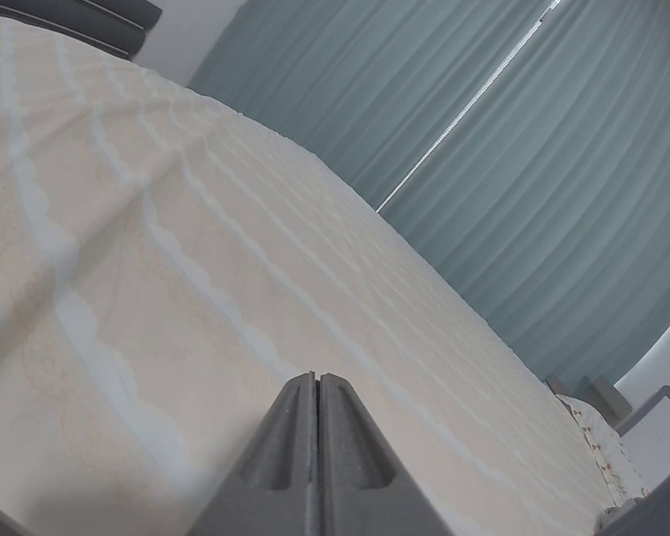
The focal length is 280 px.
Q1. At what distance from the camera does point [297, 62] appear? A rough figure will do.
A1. 1.3 m

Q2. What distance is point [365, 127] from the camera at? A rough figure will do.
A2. 1.3 m

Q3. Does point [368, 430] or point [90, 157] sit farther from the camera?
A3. Point [90, 157]

